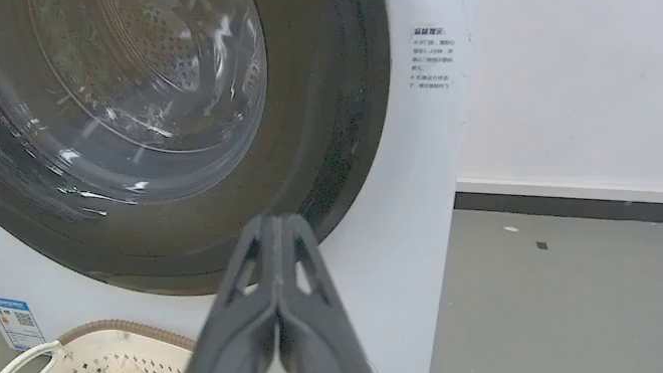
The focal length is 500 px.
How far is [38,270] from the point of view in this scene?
0.58 metres

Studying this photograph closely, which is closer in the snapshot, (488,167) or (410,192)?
(410,192)

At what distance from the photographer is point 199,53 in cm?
46.3

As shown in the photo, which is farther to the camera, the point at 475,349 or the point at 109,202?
the point at 475,349

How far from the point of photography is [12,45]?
46.3 centimetres

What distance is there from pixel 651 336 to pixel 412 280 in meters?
0.49

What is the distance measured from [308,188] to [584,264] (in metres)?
0.69

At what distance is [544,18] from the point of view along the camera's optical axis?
0.84m

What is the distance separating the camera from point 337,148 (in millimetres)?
387

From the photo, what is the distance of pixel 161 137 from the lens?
1.658 ft

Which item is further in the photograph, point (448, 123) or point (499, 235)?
point (499, 235)

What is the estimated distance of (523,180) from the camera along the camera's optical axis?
1000mm

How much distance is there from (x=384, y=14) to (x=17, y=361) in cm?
52.0

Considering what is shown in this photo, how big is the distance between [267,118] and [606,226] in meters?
0.84

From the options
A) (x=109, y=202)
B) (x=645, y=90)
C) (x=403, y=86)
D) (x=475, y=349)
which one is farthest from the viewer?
(x=645, y=90)

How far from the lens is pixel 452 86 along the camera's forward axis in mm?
394

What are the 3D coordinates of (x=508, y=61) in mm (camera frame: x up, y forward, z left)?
(212, 887, -299)

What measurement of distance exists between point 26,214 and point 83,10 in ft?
0.74

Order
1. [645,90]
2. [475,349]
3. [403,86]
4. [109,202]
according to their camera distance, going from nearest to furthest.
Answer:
[403,86] → [109,202] → [475,349] → [645,90]

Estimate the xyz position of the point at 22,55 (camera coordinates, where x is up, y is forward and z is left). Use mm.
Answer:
(136, 472, 319)

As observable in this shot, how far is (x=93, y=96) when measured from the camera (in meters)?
0.50

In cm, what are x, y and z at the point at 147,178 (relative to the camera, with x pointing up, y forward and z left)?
(0.9, 51.1, 20.0)

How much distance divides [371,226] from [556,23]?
577 mm
